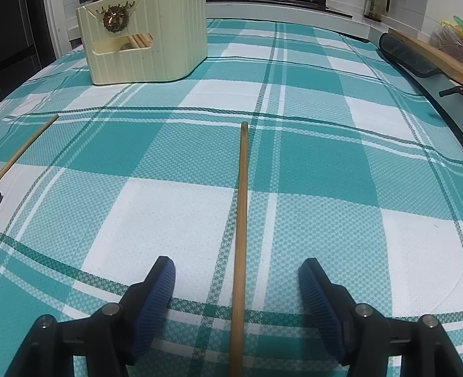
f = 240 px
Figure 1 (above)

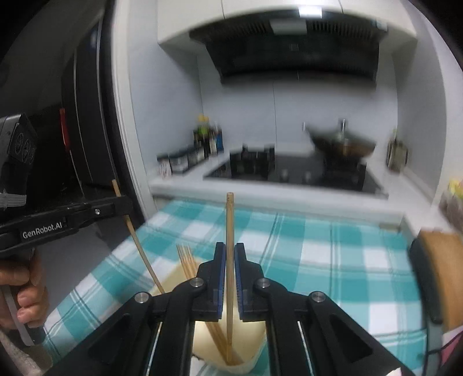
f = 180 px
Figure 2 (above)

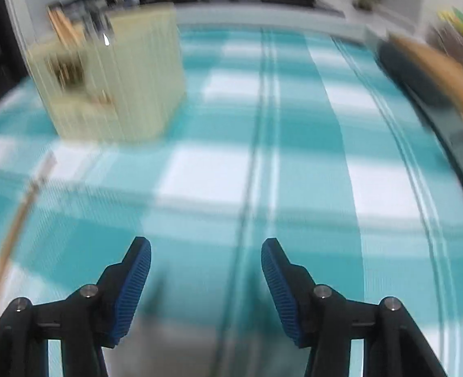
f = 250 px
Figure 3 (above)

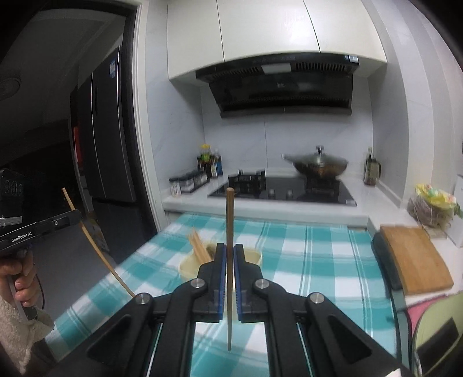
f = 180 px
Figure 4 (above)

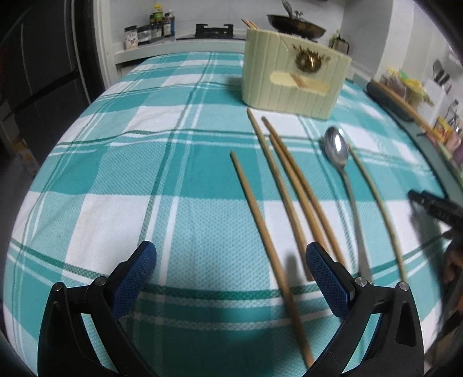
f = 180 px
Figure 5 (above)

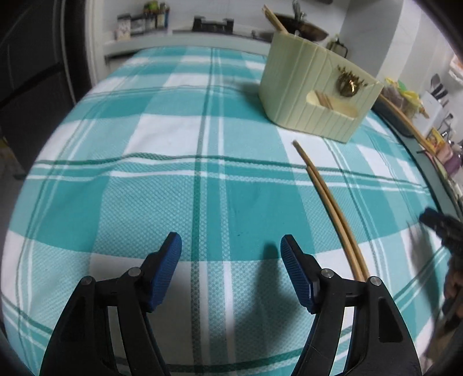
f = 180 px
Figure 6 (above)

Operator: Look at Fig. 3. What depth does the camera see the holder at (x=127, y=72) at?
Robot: It's roughly 184 mm from the lens.
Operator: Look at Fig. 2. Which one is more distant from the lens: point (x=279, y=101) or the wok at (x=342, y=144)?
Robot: That would be point (x=279, y=101).
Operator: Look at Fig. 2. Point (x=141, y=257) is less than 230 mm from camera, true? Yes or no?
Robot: No
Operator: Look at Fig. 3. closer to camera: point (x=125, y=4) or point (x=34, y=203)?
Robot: Point (x=34, y=203) is nearer.
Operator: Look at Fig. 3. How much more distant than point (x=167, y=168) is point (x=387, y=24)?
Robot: 324 mm farther.
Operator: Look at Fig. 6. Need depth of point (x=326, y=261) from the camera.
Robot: About 127 mm from the camera.
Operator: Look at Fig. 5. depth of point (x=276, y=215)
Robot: It's roughly 145 mm from the lens.
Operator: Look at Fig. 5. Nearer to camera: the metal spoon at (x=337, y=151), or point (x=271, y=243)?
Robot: Point (x=271, y=243) is closer.
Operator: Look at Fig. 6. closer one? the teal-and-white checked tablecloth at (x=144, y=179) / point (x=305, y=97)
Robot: That's the teal-and-white checked tablecloth at (x=144, y=179).
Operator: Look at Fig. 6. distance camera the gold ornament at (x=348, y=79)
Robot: 149 mm.
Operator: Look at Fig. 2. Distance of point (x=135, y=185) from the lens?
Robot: About 712 mm from the camera.
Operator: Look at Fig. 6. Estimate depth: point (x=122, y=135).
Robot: 168 mm.
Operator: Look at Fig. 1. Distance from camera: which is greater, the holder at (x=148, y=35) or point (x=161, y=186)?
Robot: the holder at (x=148, y=35)
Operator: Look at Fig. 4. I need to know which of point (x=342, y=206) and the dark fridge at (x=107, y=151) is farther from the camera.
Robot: The dark fridge at (x=107, y=151) is farther.
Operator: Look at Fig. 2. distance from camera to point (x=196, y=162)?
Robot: Looks like 925 mm.
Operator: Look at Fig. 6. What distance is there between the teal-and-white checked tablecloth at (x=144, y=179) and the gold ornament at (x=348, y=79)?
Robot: Just about 252 mm.
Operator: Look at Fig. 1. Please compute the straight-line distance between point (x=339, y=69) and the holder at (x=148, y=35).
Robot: Somewhere around 280 mm.
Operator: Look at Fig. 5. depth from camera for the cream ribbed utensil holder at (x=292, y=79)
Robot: I'd estimate 204 mm.
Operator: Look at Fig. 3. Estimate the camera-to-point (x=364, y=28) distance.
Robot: About 476 mm.
